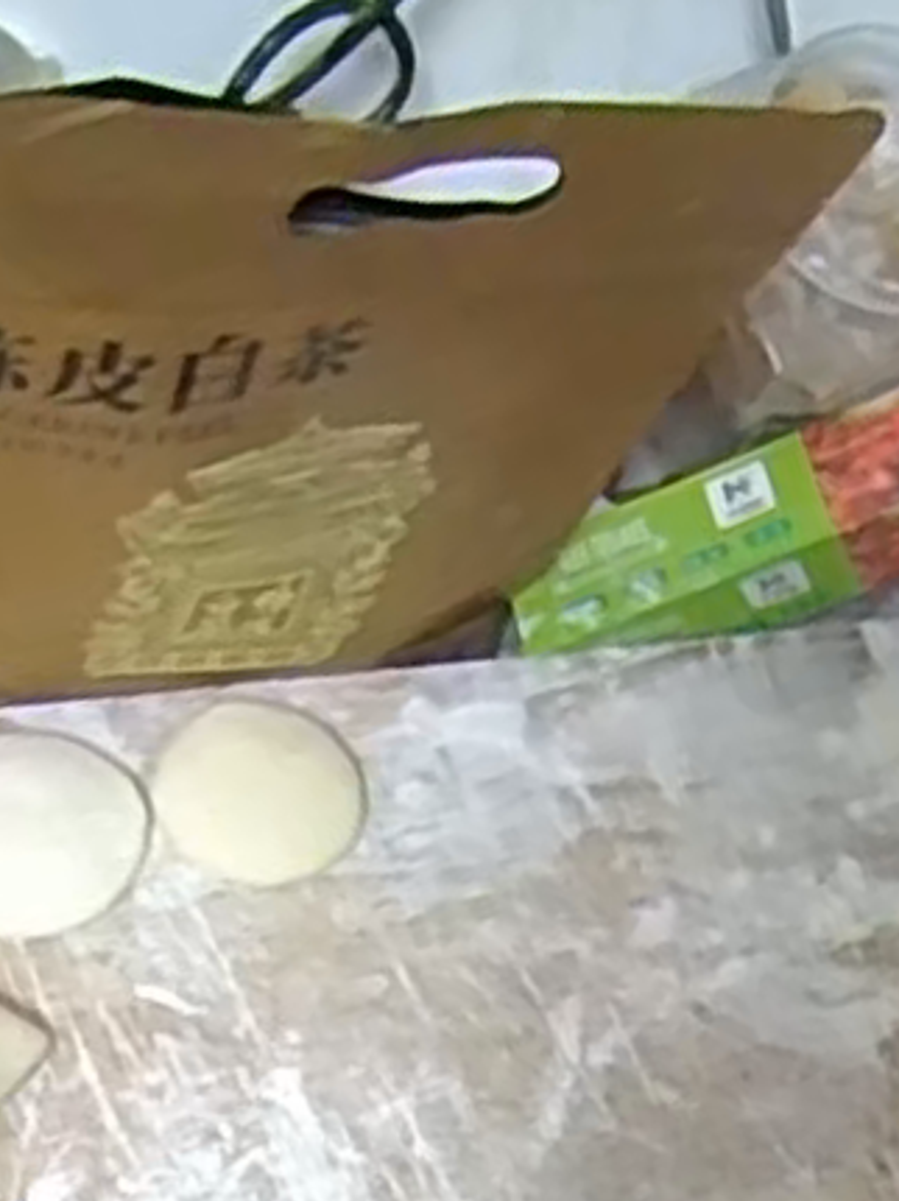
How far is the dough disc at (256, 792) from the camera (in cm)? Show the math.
Edges: (148, 792), (366, 792)
Physical size: about 6.7 cm
Size in the image = 366 - 148 = 218 px
Focal length: about 1890 px
Distance = focal length * physical size / size in the image = 1890 * 6.7 / 218 = 58.1 cm
